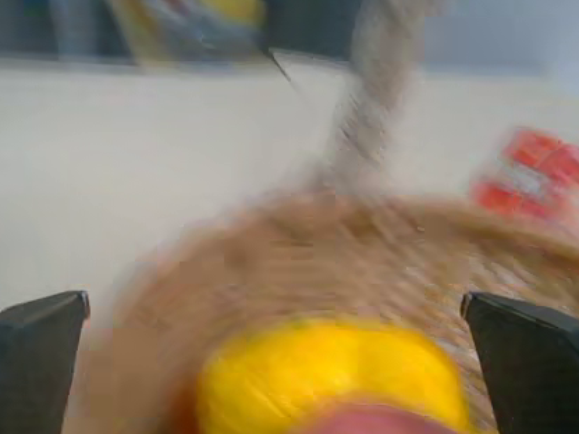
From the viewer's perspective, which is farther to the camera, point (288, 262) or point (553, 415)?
point (288, 262)

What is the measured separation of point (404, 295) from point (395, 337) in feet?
0.159

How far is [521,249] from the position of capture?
218mm

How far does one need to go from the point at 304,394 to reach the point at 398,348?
0.122ft

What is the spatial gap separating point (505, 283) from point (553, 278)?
0.017 metres

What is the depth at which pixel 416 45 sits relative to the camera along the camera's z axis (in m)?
0.173

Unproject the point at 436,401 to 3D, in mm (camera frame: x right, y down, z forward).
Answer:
(44, 55, 165)

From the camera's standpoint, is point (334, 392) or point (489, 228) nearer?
point (334, 392)

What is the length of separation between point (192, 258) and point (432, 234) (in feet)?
0.315

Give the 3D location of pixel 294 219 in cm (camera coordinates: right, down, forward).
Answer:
(0.1, 0.1, 19.2)

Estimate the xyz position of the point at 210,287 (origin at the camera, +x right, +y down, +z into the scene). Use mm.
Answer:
(-26, 23, 177)

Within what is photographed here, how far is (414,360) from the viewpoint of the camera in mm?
171

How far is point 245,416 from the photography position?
0.147 meters

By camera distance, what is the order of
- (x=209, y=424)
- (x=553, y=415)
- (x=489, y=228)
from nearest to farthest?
(x=553, y=415) < (x=209, y=424) < (x=489, y=228)

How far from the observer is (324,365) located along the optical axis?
0.162 m

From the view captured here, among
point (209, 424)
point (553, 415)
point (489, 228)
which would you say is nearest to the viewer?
point (553, 415)

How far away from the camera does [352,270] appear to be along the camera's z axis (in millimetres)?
212

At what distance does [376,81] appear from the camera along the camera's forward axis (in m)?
0.177

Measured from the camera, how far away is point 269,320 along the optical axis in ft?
0.637

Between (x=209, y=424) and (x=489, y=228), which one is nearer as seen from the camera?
(x=209, y=424)

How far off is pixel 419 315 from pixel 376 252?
0.121ft

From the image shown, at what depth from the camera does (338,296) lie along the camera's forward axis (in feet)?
0.695

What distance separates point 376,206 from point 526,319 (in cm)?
12.0
